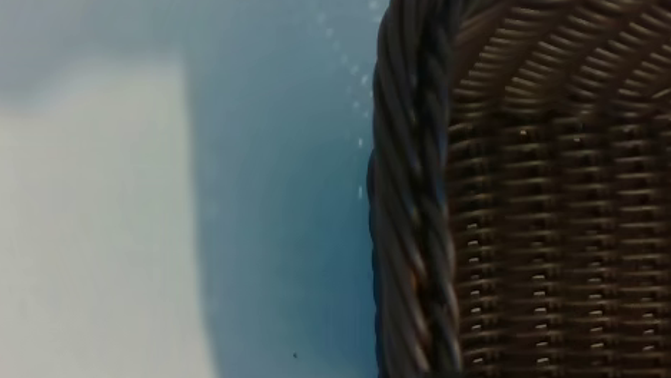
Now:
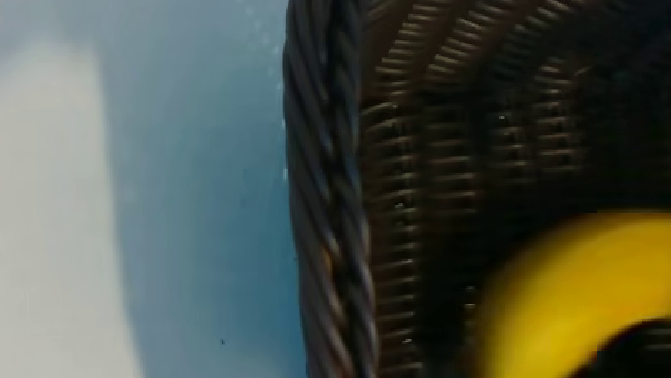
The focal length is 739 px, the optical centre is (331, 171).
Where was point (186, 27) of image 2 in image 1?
[268, 48]
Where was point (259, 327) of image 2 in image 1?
[331, 342]
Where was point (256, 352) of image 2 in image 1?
[328, 367]
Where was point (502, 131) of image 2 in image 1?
[577, 153]
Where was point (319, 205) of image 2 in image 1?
[407, 225]
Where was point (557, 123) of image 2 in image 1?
[633, 147]
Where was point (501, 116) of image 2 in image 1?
[576, 139]
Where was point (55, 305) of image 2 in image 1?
[138, 315]
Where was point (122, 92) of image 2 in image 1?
[206, 110]
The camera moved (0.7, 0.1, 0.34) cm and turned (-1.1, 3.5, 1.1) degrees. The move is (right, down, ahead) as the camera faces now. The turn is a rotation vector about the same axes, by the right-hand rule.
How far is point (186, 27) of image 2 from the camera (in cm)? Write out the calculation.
Same point in image 1: (268, 48)
Lens distortion: small
With the camera's turn undone = (268, 48) rotated by (1.1, -3.5, -1.1) degrees = (219, 34)
Shift in x = 219 - 186 = 33 px
Pixels from centre = 219 - 331 = -112 px
Depth = (focal length * move right - pixels from centre * move ahead) / shift = (739 * 0.7 - (-112) * 0.34) / 33 = (517.3 - (-38.08)) / 33 = 555.38 / 33 = 16.8 cm
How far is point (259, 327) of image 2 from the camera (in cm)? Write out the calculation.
Same point in image 1: (331, 342)
Lens distortion: small
With the camera's turn undone = (331, 342) rotated by (1.1, -3.5, -1.1) degrees = (289, 328)
Shift in x = 289 - 259 = 30 px
Pixels from centre = 289 - 331 = -42 px
Depth = (focal length * move right - pixels from centre * move ahead) / shift = (739 * 0.7 - (-42) * 0.34) / 30 = (517.3 - (-14.28)) / 30 = 531.58 / 30 = 17.7 cm
